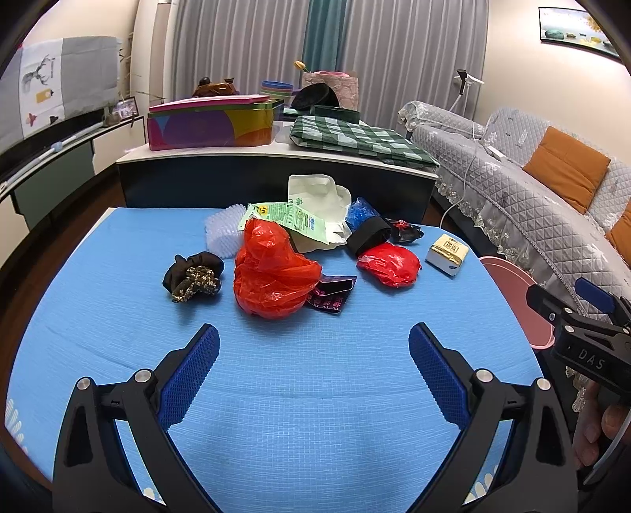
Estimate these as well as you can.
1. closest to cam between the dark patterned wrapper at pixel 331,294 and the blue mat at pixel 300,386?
The blue mat
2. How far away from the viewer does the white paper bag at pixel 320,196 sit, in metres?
About 0.372 metres
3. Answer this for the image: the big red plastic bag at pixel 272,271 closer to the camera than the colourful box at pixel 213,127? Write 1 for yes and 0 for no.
1
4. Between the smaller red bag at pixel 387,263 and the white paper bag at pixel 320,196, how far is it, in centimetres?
About 15.4 centimetres
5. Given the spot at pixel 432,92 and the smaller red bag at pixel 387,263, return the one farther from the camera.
The spot at pixel 432,92
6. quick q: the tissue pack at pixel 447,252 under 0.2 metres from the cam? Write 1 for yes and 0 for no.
0
